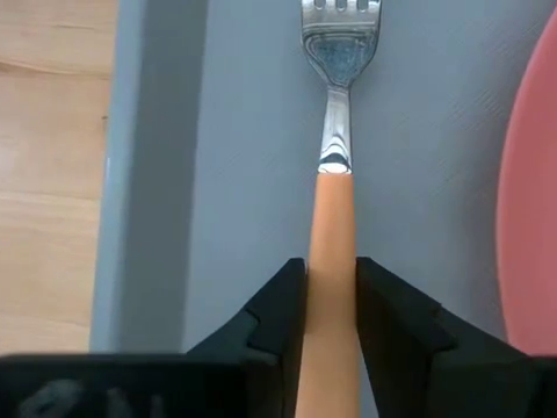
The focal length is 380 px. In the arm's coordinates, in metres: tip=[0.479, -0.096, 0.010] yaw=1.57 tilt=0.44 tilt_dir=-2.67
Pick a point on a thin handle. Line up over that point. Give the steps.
Thin handle: pixel (330, 359)
Where the gripper would land: (333, 273)
Offset right in the picture ≈ 0.001 m
Offset up in the picture ≈ -0.019 m
Picture right, in the arm's axes = (cos(yaw), sin(yaw)) = (cos(1.57), sin(1.57)) = (0.001, 1.000)
Picture up, in the arm's axes = (-sin(yaw), cos(yaw)) = (-1.000, 0.001)
Move = offset right · picture right + offset up · picture up = 0.001 · (0.001, 1.000) + (-0.019) · (-1.000, 0.001) = (0.019, 0.001) m
New position = tip + move = (0.479, -0.096) + (0.019, 0.001) = (0.498, -0.095) m
Distance to move = √(0.019² + 0.001²) = 0.019 m
Lined up to begin with (within 0.02 m)? 0.019 < 0.02, so yes
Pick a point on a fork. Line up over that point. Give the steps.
Fork: pixel (340, 23)
Where the gripper would land: (333, 273)
Offset right in the picture ≈ 0.002 m
Offset up in the picture ≈ 0.073 m
Picture right, in the arm's axes = (cos(yaw), sin(yaw)) = (cos(1.57), sin(1.57)) = (0.001, 1.000)
Picture up, in the arm's axes = (-sin(yaw), cos(yaw)) = (-1.000, 0.001)
Move = offset right · picture right + offset up · picture up = 0.002 · (0.001, 1.000) + 0.073 · (-1.000, 0.001) = (-0.073, 0.002) m
New position = tip + move = (0.479, -0.096) + (-0.073, 0.002) = (0.406, -0.094) m
Distance to move = √((-0.073)² + 0.002²) = 0.073 m
Lined up to begin with (within 0.02 m)? 0.073 ≥ 0.02, so no
